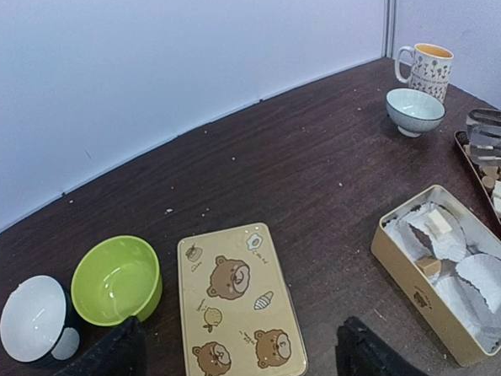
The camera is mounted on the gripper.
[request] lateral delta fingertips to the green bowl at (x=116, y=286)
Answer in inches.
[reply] left: 6.1 inches
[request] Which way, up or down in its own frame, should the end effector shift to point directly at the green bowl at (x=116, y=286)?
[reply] down
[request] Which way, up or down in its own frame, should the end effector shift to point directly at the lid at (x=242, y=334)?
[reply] down
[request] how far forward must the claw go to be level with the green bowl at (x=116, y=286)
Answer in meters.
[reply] ~0.172 meters
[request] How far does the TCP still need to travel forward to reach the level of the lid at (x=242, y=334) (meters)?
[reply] ~0.110 meters
